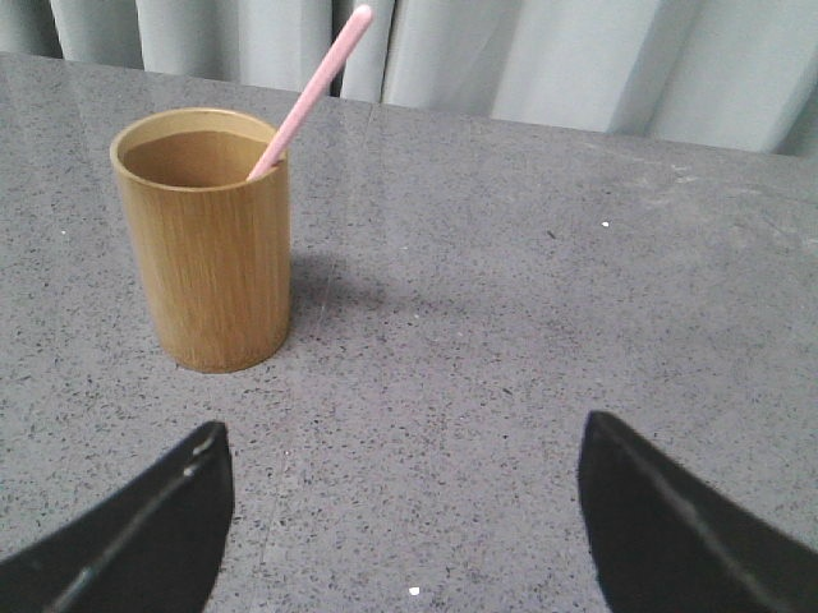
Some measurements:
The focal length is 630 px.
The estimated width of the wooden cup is 3 inches.
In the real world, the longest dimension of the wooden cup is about 6 inches.
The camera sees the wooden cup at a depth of 12 inches.
